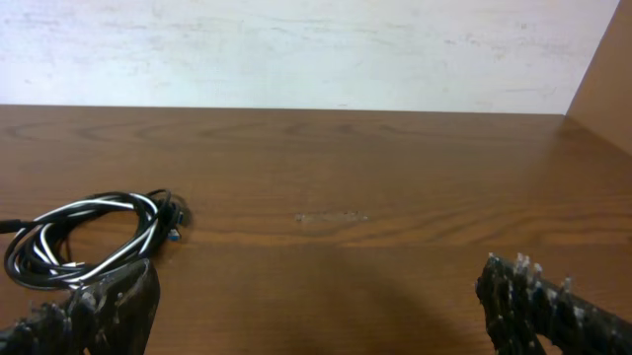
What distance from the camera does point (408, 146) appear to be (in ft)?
1.671

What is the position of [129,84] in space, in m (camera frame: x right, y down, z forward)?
(-0.330, -0.165, 0.574)

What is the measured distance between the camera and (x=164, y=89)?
1.906ft

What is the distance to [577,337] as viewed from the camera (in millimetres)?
61

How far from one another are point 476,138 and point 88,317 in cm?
58.2

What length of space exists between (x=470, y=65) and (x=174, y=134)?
533 millimetres

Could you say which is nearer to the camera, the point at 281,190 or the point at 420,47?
the point at 281,190

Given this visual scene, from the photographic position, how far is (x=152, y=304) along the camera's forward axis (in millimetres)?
91

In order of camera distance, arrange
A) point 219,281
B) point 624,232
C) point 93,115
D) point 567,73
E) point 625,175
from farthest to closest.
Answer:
point 567,73 → point 93,115 → point 625,175 → point 624,232 → point 219,281

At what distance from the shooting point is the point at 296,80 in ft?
1.917

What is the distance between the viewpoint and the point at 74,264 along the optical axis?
28.7 centimetres

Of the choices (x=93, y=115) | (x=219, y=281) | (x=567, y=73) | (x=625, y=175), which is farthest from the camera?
(x=567, y=73)

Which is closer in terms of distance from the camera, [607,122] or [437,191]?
[437,191]

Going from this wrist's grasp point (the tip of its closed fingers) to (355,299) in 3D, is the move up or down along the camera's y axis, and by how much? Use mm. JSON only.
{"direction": "down", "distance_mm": 74}

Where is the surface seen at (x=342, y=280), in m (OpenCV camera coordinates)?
(0.027, 0.097, 0.296)

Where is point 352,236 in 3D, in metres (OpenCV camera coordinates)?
(0.042, 0.065, 0.343)

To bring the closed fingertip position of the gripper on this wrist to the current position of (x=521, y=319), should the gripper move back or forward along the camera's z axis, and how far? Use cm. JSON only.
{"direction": "back", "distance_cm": 1.8}

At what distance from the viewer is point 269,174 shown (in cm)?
43.3

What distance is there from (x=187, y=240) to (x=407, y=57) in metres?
0.473

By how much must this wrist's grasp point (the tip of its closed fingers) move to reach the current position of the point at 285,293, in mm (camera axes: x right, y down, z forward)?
(-24, 69, 188)

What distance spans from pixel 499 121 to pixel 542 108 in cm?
11.6

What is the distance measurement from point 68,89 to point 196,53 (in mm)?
247

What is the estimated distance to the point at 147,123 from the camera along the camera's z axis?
1.774ft

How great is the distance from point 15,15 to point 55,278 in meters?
0.495

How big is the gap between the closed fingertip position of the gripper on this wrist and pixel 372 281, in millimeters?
218

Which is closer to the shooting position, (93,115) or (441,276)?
(441,276)

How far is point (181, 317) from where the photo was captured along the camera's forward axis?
0.260 meters
